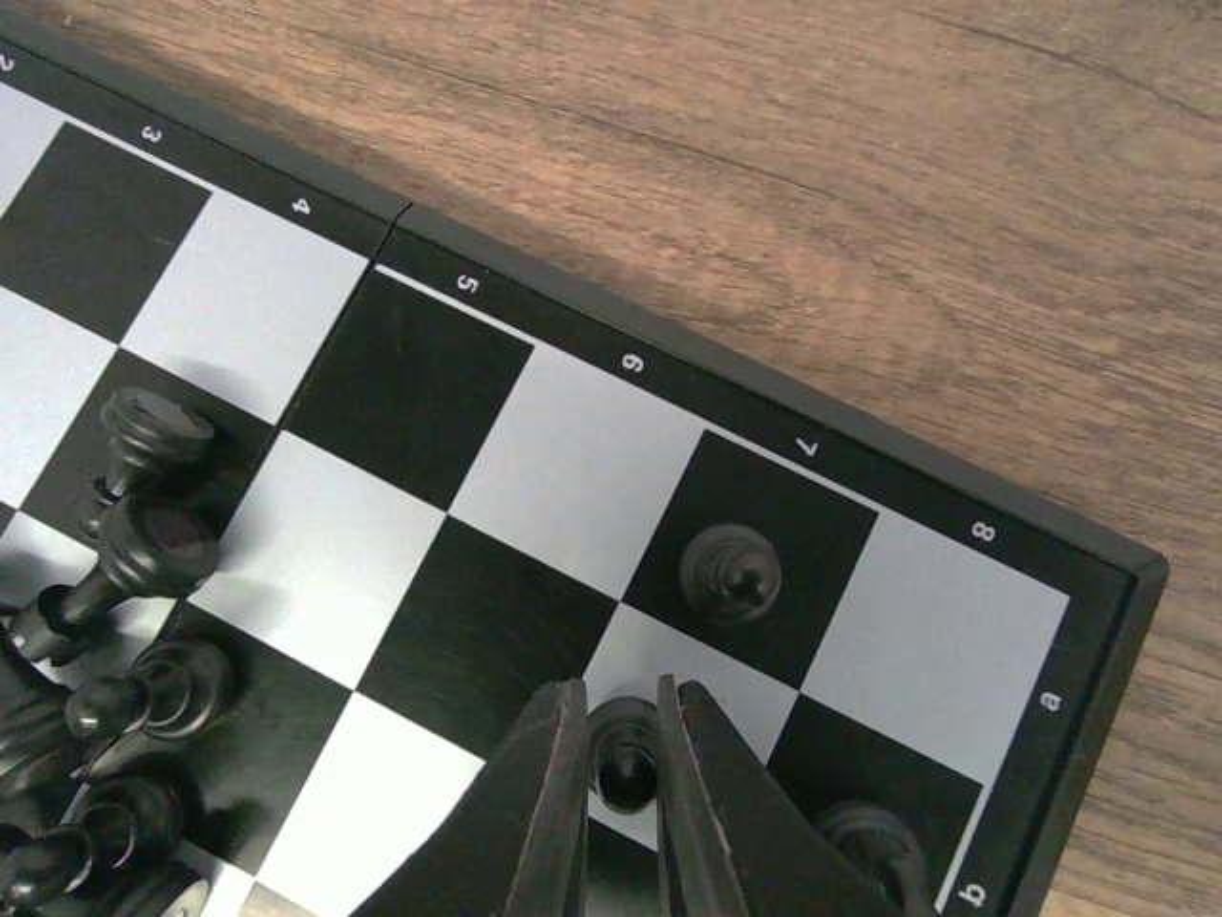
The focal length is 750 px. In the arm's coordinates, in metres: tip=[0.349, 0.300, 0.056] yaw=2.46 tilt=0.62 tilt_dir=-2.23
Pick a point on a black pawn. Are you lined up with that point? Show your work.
Black pawn: pixel (732, 564)
Spot straight below the gripper: (621, 709)
Gap right in the picture ≈ 0.015 m
Gap up in the picture ≈ 0.020 m
Picture right, in the arm's axes = (cos(yaw), sin(yaw)) = (cos(2.46), sin(2.46)) = (-0.777, 0.630)
Picture up, in the arm's axes = (-sin(yaw), cos(yaw)) = (-0.630, -0.777)
Move = gap right × picture right + gap up × picture up = 0.015 × (-0.777, 0.630) + 0.020 × (-0.630, -0.777) = (-0.024, -0.006) m
Target = tip + move = (0.349, 0.300) + (-0.024, -0.006) = (0.325, 0.294) m
Distance to move = √((-0.024)² + (-0.006)²) = 0.025 m
Lined up (within 0.02 m)? 0.025 ≥ 0.02, so no
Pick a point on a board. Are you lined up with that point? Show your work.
Board: pixel (478, 453)
Spot straight below the gripper: (621, 709)
Gap right in the picture ≈ -0.024 m
Gap up in the picture ≈ 0.039 m
Picture right, in the arm's axes = (cos(yaw), sin(yaw)) = (cos(2.46), sin(2.46)) = (-0.777, 0.630)
Picture up, in the arm's axes = (-sin(yaw), cos(yaw)) = (-0.630, -0.777)
Move = gap right × picture right + gap up × picture up = -0.024 × (-0.777, 0.630) + 0.039 × (-0.630, -0.777) = (-0.006, -0.045) m
Target = tip + move = (0.349, 0.300) + (-0.006, -0.045) = (0.343, 0.255) m
Distance to move = √((-0.006)² + (-0.045)²) = 0.045 m
Lined up (within 0.02 m)? 0.045 ≥ 0.02, so no
